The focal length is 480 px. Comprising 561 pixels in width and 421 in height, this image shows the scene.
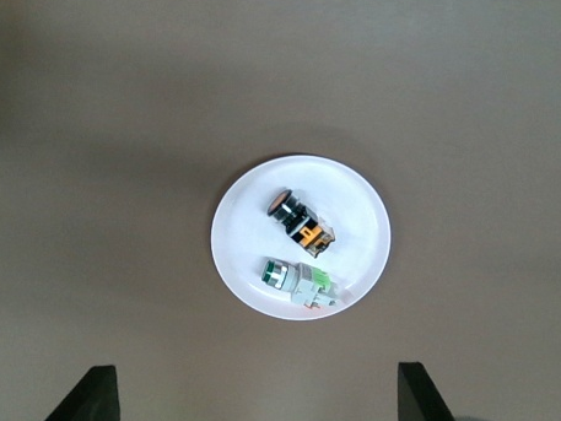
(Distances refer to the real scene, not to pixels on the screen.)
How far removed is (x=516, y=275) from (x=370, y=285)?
0.164 meters

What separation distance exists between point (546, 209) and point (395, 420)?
31.1 cm

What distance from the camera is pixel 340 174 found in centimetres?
47.4

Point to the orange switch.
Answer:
(300, 221)

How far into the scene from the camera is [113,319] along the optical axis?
0.543 m

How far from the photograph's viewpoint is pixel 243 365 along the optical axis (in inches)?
22.16

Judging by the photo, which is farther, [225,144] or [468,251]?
[468,251]

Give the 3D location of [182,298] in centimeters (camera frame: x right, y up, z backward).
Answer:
(-10.9, -9.8, -53.3)

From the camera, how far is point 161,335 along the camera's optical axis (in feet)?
1.803

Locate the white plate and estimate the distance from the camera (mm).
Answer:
(361, 209), 488 mm

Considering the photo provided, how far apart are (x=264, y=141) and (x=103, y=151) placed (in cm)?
16.1

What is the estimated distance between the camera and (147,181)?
19.14 inches

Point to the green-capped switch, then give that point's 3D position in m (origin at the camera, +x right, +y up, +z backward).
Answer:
(297, 280), at (0.018, -0.072, -0.492)

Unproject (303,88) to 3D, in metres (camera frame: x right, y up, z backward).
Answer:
(0.023, 0.117, -0.453)

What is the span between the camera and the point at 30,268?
521mm

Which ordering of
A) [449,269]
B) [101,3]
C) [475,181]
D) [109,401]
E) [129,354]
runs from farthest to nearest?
[129,354] → [449,269] → [475,181] → [101,3] → [109,401]

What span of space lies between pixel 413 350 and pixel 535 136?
0.272 meters

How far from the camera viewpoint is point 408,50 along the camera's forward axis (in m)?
0.439

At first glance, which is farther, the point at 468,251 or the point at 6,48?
the point at 468,251

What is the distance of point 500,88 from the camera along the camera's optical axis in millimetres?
450
